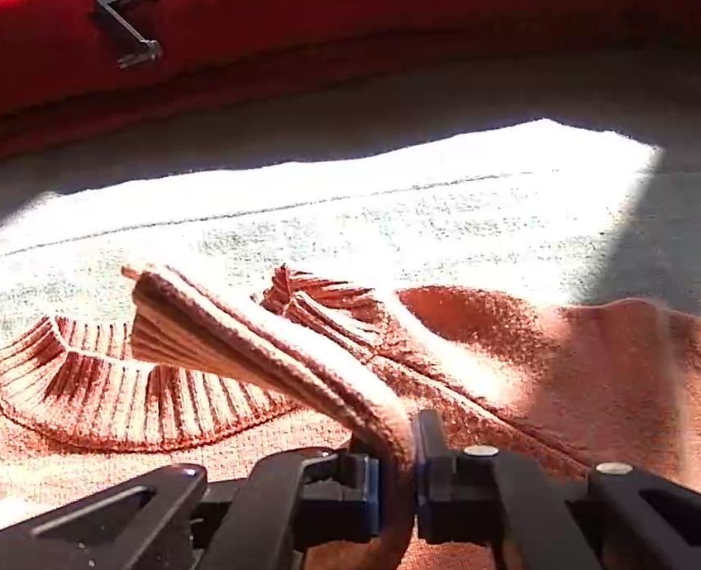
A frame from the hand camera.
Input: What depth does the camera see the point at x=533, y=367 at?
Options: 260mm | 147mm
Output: 260mm
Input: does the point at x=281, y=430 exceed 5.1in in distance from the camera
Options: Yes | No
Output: Yes
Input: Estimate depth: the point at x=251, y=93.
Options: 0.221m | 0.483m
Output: 0.483m
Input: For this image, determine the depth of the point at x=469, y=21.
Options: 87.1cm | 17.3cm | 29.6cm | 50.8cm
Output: 50.8cm
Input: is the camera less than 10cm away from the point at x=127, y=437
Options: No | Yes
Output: No
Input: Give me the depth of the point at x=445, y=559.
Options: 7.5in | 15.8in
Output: 7.5in
